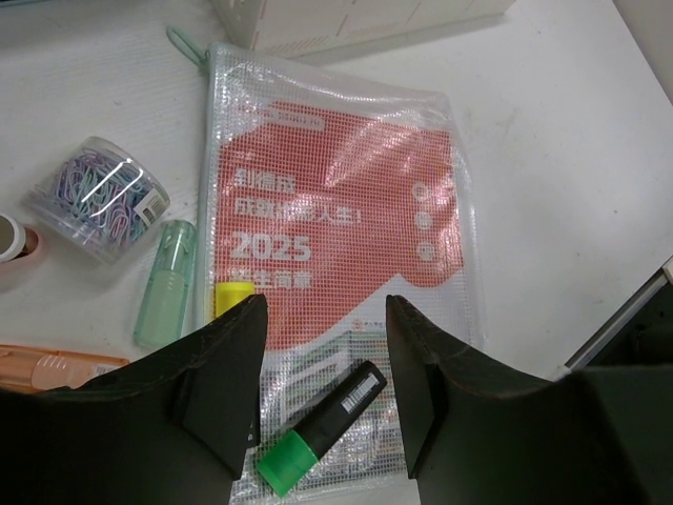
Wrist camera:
Fingertips to the mint green tube: how far in inches? Number only.

6.0

Is the tape roll beyond where the jaws end up after a 5 in advance along their pointing direction? (Y/N)

N

I want to know the distance between the gripper fingertips and the green cap. In inches, please. Number only.

6.2

How far must the arm move sideways so the gripper is aligned with the tape roll in inches? Number only. Count right as positive.

-6.4

